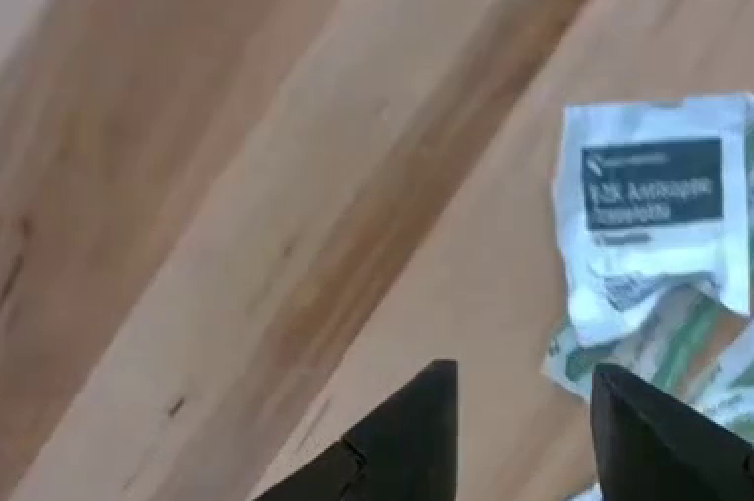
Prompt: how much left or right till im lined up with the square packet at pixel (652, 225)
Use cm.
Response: Probably 3.4 cm to the right.

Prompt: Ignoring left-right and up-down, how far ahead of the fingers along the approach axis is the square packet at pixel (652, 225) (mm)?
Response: Looks like 54 mm.

